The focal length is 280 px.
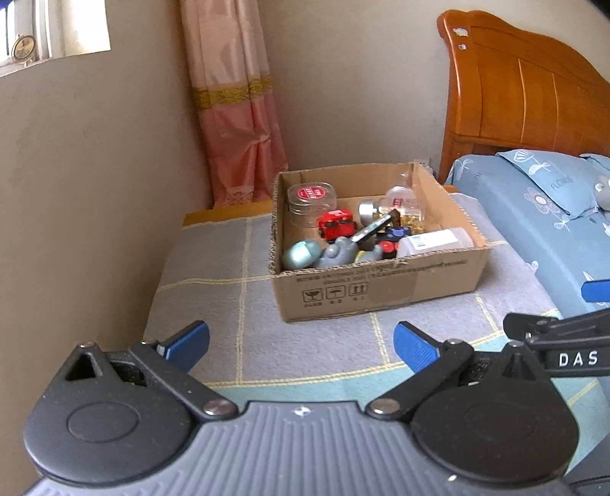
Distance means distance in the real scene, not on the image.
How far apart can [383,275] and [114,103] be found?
1.588 feet

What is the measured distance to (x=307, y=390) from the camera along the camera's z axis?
0.847 ft

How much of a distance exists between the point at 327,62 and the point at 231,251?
0.88m

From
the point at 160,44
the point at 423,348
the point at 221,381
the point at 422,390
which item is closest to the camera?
the point at 422,390

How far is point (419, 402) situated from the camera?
0.06 meters

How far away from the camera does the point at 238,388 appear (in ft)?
0.86

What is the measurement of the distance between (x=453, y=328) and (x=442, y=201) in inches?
7.60

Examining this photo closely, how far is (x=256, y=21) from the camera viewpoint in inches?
22.70

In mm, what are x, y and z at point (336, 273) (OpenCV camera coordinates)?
(32, 16, 274)

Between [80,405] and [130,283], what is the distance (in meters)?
0.42

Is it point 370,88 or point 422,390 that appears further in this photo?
point 370,88

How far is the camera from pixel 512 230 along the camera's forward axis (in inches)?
26.24

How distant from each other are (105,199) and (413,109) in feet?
3.75

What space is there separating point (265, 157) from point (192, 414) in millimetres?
824

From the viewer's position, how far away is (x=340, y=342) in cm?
29.7

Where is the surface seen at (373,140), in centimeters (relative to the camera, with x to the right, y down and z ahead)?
(29.6, -48.7, 110.7)

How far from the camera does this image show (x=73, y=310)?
10.25 inches

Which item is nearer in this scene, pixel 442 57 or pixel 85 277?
pixel 85 277

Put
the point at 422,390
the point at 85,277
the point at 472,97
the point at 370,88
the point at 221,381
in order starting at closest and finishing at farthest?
the point at 422,390
the point at 221,381
the point at 85,277
the point at 472,97
the point at 370,88

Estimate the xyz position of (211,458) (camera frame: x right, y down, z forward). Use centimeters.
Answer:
(-1.7, 3.8, 4.2)

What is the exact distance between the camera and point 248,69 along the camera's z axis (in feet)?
2.04

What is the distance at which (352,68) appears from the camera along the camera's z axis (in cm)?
90.4

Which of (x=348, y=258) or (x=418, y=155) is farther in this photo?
(x=418, y=155)
